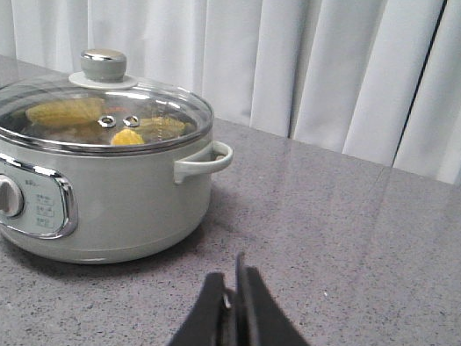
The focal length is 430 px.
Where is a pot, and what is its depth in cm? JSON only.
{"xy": [98, 158], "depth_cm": 37.2}
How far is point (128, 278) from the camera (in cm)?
43.6
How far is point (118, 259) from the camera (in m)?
0.427
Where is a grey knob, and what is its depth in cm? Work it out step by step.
Pixel: (102, 64)
Opposite edges: (81, 65), (126, 65)
Apparent size = 126 - 81 = 45 px
Real size ≈ 4.5 cm
Distance from the camera = focal length * real size / apparent size = 430 * 4.5 / 45 = 43.0 cm
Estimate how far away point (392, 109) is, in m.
0.736
